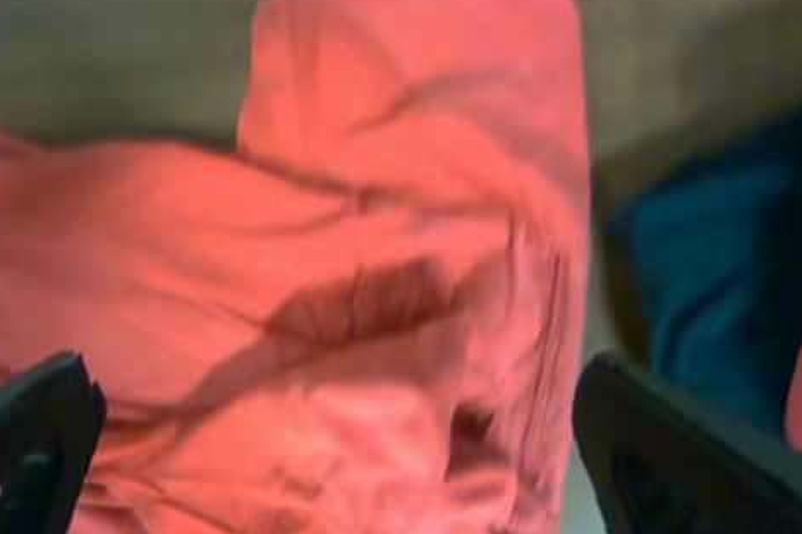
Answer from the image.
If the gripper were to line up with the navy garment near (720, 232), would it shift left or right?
Right
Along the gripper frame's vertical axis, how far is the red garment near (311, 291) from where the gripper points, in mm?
89 millimetres down
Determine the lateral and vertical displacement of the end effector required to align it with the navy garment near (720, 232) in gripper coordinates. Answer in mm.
171 millimetres right, 28 millimetres down
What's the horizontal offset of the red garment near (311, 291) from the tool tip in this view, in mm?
15 millimetres left
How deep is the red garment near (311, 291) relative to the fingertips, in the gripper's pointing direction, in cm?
Approx. 21 centimetres
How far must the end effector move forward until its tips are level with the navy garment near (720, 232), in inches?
Approx. 6 inches
